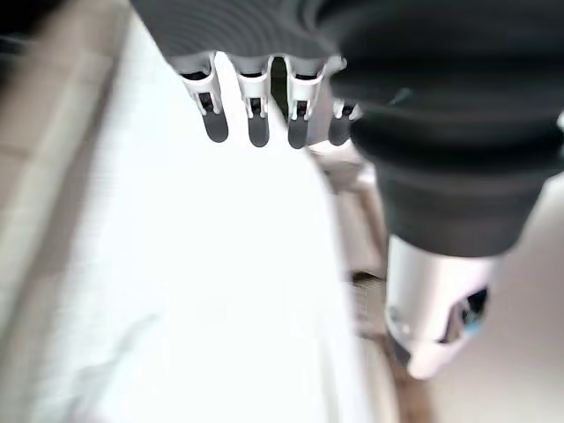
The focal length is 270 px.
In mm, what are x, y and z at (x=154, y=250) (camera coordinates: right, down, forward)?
(-200, 36, 411)

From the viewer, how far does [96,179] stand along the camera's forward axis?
0.412 m

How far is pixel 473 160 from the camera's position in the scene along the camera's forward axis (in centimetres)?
6.0

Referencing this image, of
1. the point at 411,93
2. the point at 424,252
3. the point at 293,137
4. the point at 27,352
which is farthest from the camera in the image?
the point at 27,352

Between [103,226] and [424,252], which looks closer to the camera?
[424,252]

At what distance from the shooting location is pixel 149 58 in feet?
1.856

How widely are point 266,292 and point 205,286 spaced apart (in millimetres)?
176

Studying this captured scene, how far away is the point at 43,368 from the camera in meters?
0.296

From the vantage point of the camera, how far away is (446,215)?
0.071m

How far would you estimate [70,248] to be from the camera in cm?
36.2

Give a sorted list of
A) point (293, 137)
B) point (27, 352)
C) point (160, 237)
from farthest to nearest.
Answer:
point (160, 237), point (27, 352), point (293, 137)

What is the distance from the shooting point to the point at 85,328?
32.5cm

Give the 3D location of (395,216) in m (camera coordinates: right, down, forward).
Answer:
(0.032, -0.003, 0.082)

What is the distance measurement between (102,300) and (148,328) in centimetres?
6.7

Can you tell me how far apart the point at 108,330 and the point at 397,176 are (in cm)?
39.0

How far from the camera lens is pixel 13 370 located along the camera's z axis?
0.300 metres

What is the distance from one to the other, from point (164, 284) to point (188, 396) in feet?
0.531

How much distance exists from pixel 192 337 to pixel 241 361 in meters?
0.130

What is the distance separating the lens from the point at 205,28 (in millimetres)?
80

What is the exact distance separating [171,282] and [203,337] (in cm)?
10.8

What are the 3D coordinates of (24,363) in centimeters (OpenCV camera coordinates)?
(-29.6, 15.4, 30.2)

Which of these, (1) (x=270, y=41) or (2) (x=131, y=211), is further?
(2) (x=131, y=211)
